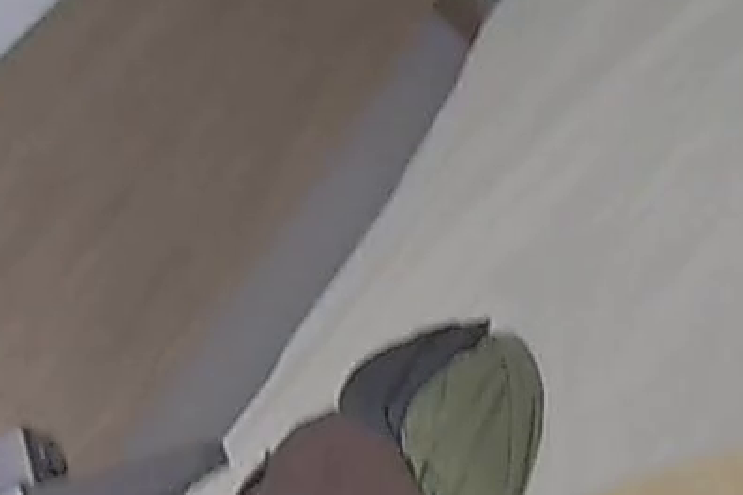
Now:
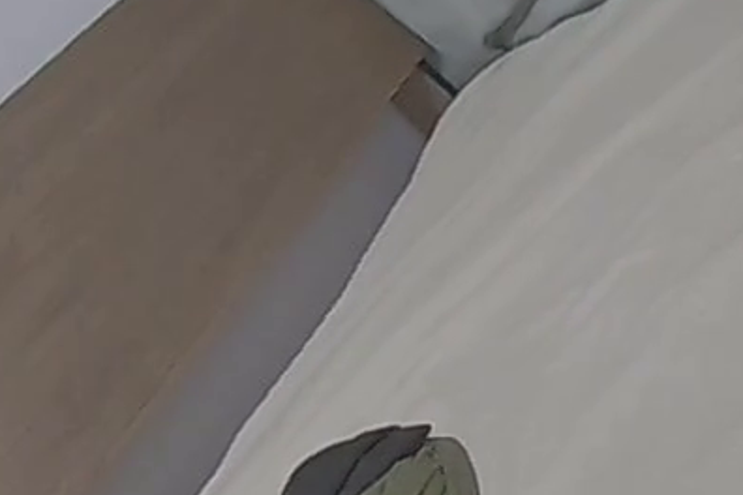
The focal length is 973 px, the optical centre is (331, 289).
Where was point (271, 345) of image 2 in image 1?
[320, 254]
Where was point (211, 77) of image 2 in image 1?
out of view
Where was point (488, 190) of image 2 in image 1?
[539, 87]
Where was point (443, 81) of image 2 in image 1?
out of view
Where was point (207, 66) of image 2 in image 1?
out of view
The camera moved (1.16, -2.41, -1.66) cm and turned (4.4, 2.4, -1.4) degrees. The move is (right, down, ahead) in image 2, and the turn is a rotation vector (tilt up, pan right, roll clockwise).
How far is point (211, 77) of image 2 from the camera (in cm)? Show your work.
In image 1: out of view, so can't triangulate
Depth by eye ≈ 135.4 cm
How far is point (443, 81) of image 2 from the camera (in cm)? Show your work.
In image 1: out of view, so can't triangulate
Depth by eye ≈ 155.9 cm
